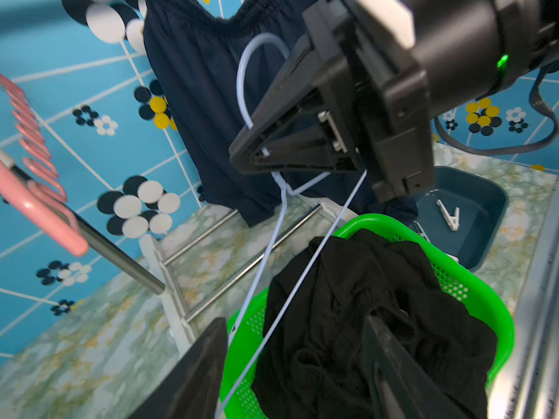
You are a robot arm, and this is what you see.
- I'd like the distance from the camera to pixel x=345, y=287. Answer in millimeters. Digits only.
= 331
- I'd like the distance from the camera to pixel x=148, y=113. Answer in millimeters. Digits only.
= 530
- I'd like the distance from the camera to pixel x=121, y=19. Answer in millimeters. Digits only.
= 437
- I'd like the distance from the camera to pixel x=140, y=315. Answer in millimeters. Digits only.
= 540
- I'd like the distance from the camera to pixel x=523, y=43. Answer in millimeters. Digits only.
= 80
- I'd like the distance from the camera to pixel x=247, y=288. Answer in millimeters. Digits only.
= 525
